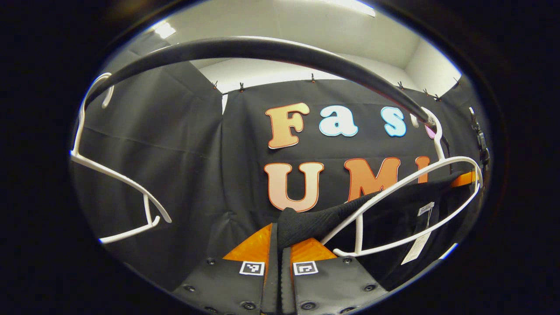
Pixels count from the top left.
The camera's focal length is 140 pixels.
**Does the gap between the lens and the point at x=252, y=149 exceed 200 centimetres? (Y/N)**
N.

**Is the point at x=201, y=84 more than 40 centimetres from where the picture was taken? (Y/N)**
Y.

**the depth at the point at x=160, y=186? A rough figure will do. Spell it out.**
Forty-two centimetres.

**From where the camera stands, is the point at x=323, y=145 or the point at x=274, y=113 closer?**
The point at x=323, y=145.

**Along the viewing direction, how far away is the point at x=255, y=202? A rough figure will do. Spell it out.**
Eighty centimetres.

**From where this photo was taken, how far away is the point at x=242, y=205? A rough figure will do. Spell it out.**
Eighty-one centimetres.

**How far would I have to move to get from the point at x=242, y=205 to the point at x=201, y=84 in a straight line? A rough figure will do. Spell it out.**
One hundred two centimetres.

